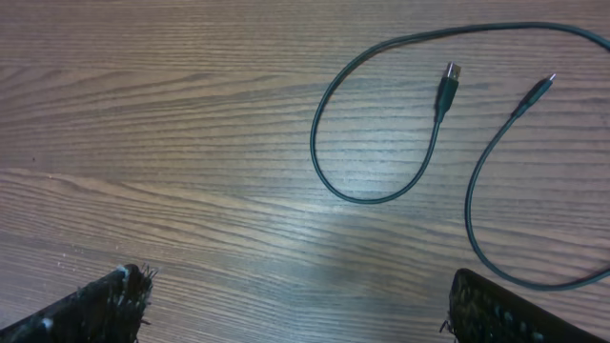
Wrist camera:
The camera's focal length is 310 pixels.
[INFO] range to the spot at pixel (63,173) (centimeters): 34
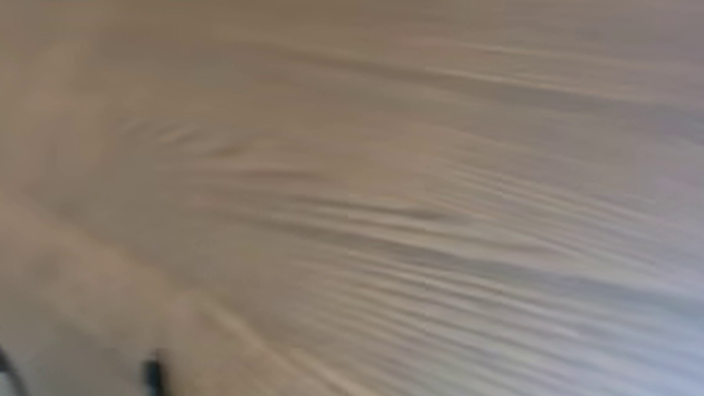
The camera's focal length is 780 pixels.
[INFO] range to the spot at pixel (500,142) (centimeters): 52
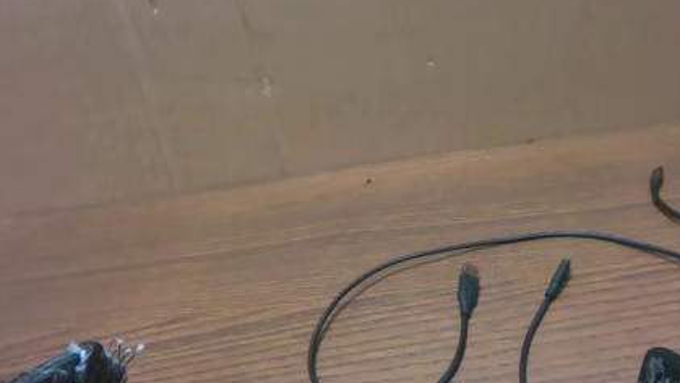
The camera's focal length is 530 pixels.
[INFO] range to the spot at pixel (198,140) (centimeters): 66
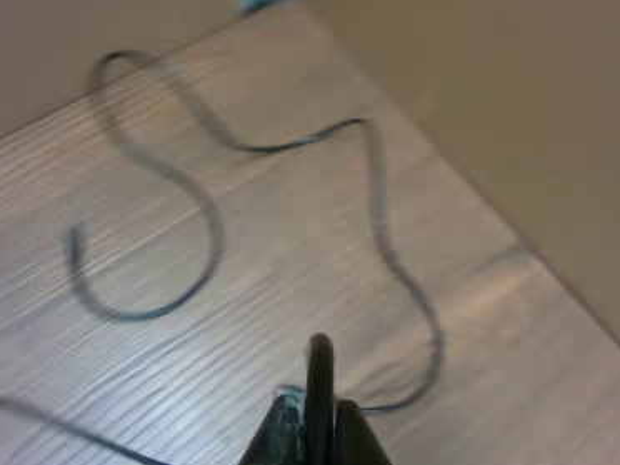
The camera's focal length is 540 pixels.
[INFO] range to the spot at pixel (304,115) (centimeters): 57
